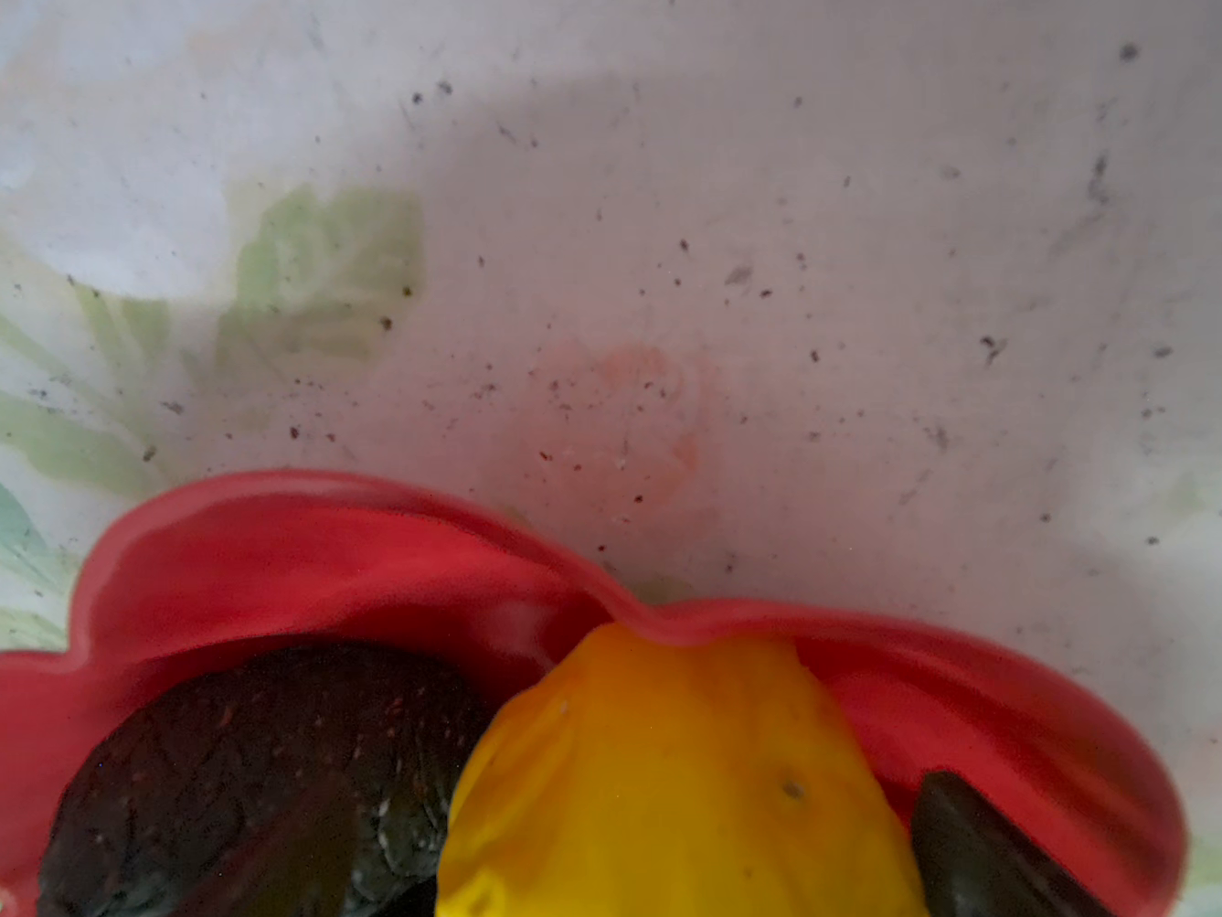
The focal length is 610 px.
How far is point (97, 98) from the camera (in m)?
0.103
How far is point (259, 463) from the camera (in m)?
0.133
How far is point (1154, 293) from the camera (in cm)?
9.8
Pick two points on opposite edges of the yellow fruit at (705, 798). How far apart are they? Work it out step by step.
Actual size ≈ 6.8 cm
Edge pixels: (454, 798), (884, 798)
Size in pixels = 884 - 454 = 430 px
